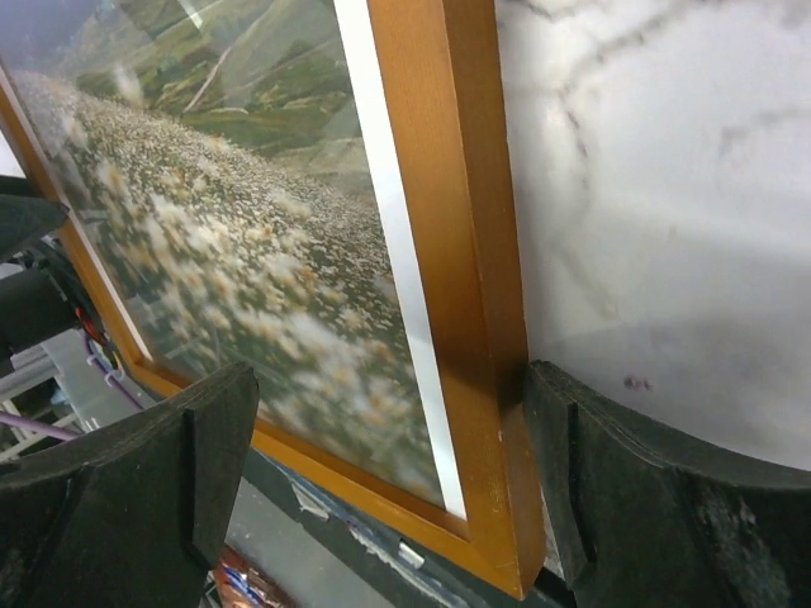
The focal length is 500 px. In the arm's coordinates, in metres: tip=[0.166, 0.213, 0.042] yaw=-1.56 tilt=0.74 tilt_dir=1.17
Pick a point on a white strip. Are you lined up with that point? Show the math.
White strip: pixel (356, 47)
Where the gripper would land if lowered vertically: (421, 346)
Gap right in the image ≈ -0.021 m
Gap up in the image ≈ 0.084 m
Image right, in the arm's axes = (cos(yaw), sin(yaw)) = (cos(-1.56), sin(-1.56)) = (0.011, -1.000)
Image up, in the arm's axes = (-sin(yaw), cos(yaw)) = (1.000, 0.011)
Move = gap right * image right + gap up * image up = -0.021 * (0.011, -1.000) + 0.084 * (1.000, 0.011) = (0.084, 0.022) m
Goal = tip + move = (0.166, 0.213) + (0.084, 0.022) = (0.250, 0.235) m
Length of the move = sqrt(0.084^2 + 0.022^2) = 0.087 m
Lined up (within 0.02 m)? 0.087 >= 0.02, so no
